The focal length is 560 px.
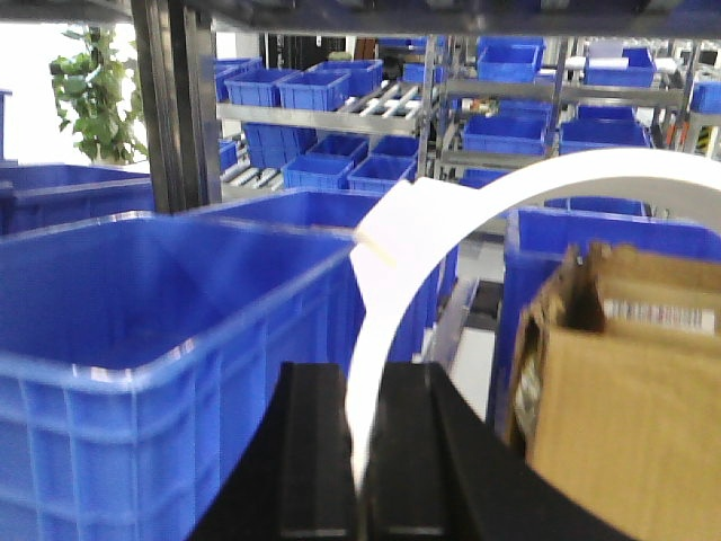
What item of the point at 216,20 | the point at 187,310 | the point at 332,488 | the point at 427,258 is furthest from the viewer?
the point at 216,20

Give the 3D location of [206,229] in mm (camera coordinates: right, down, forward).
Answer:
(-193, -23, 699)

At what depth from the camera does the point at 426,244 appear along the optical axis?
0.337 feet

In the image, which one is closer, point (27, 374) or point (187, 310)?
point (27, 374)

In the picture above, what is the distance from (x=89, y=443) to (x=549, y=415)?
25.7 cm

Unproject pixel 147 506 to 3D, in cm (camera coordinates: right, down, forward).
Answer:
(-11.7, 14.1, 30.7)

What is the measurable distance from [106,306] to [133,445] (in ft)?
1.416

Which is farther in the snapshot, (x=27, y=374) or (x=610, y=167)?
(x=27, y=374)

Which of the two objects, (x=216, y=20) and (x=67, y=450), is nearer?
(x=67, y=450)

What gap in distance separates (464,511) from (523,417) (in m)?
0.300

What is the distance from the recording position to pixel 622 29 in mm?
873

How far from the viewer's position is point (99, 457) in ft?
0.958

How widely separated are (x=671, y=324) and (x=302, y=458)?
0.434 meters

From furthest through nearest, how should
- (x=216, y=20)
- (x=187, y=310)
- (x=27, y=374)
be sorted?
(x=216, y=20) → (x=187, y=310) → (x=27, y=374)

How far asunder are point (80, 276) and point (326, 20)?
1.934ft

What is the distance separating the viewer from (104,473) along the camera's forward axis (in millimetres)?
295

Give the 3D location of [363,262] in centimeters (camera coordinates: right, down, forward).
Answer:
(0.0, 0.3, 12.7)

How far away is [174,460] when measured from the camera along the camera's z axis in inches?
12.63

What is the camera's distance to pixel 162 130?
0.964m

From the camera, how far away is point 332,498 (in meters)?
0.077

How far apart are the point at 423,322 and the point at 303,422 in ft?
2.131

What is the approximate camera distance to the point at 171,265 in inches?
28.35

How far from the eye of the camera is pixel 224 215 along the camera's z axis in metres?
0.854
